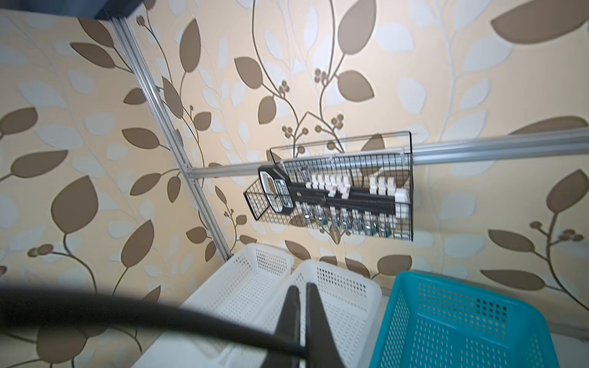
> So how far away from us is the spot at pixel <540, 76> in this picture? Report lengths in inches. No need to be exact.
Around 13 inches.
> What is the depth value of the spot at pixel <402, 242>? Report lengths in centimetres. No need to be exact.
Around 57 centimetres.
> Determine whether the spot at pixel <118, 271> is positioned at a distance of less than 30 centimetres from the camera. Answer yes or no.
No.
